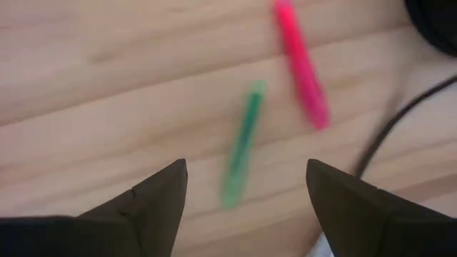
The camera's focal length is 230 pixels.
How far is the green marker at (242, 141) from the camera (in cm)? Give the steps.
Real size ≈ 9.1 cm
Edges: (228, 209), (255, 82)
Apparent size = √((255 − 228)² + (209 − 82)²) = 130 px
Depth = focal length × real size ÷ apparent size = 230 × 9.1 ÷ 130 = 16.1 cm
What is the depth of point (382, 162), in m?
0.169
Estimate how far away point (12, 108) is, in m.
0.147
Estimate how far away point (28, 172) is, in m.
0.153
